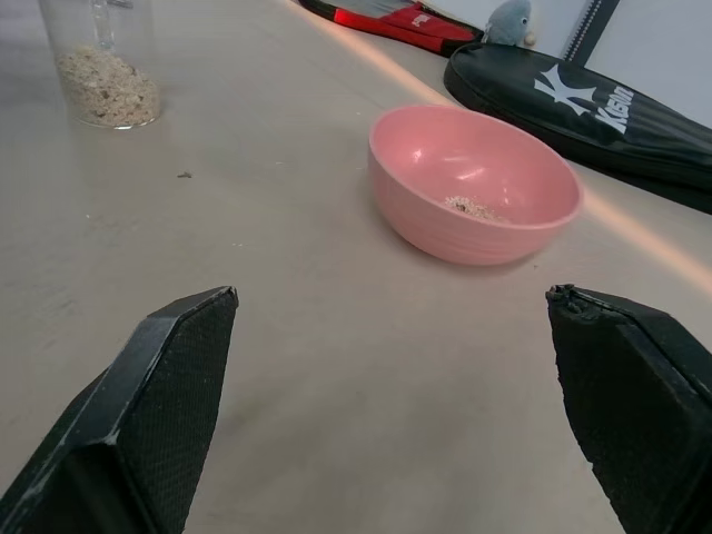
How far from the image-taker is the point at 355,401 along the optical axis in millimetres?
185

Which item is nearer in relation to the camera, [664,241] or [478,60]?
[664,241]

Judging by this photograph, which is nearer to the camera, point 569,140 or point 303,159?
point 303,159

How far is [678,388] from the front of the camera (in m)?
0.060

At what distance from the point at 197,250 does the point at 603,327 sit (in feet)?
0.691

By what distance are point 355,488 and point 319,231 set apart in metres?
0.155

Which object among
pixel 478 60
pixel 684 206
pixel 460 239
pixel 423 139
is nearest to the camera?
pixel 460 239

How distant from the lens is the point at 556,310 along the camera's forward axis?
0.313ft

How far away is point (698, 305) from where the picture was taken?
0.945 feet

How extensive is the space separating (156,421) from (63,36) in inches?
12.84

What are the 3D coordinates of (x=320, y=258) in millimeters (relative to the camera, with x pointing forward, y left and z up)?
(252, 17, 4)

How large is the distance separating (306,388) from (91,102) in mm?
265

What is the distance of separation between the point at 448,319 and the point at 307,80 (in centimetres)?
31.2

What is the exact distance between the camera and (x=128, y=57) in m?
0.304

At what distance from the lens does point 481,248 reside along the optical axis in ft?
0.800

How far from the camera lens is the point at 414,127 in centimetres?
30.7

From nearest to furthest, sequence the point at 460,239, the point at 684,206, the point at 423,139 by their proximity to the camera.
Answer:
1. the point at 460,239
2. the point at 423,139
3. the point at 684,206

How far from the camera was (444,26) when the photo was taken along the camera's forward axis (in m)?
0.587

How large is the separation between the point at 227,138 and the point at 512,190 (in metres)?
0.212

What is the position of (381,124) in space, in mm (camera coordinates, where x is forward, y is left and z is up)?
(282, -20, 92)

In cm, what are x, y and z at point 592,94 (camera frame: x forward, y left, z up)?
(47.9, -26.7, 19.0)

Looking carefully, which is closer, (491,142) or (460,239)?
(460,239)

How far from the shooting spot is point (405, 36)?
1.872 ft
